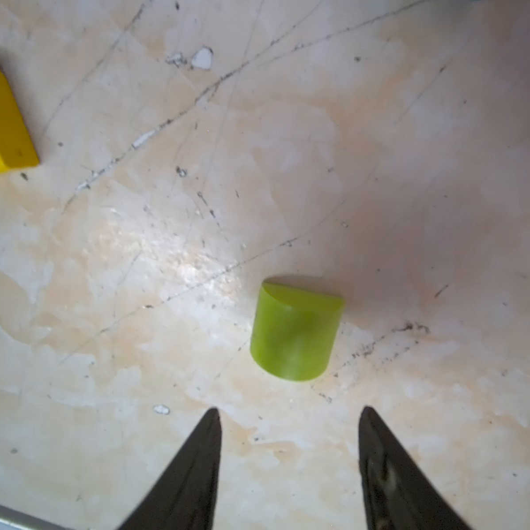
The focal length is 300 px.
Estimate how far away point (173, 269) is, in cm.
12.4
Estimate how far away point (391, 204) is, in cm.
11.5
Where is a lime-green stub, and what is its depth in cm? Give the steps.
Position in the image: (296, 321)
Endpoints: (253, 325), (333, 342)
Size in the image = √((333 - 253)² + (342 - 325)²) = 82 px
True size ≈ 3.3 cm
Depth = focal length · true size / size in the image = 300 · 3.3 / 82 = 12.1 cm
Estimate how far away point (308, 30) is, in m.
0.098
